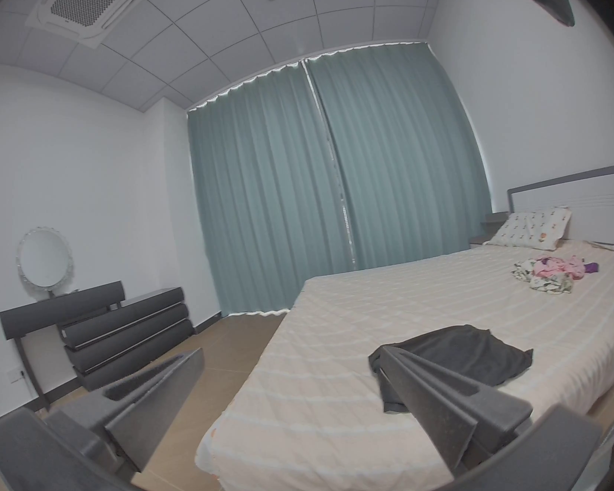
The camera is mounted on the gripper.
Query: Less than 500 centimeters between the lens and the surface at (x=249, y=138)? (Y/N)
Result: Y.
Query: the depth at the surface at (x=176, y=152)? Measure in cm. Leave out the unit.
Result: 191.0
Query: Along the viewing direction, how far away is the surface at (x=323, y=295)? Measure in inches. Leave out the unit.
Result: 42.8
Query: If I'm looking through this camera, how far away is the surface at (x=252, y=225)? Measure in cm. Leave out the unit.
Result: 207.6
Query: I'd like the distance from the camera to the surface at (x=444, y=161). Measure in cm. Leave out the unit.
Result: 168.6
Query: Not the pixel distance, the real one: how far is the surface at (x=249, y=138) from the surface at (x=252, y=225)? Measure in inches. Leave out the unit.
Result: 40.3
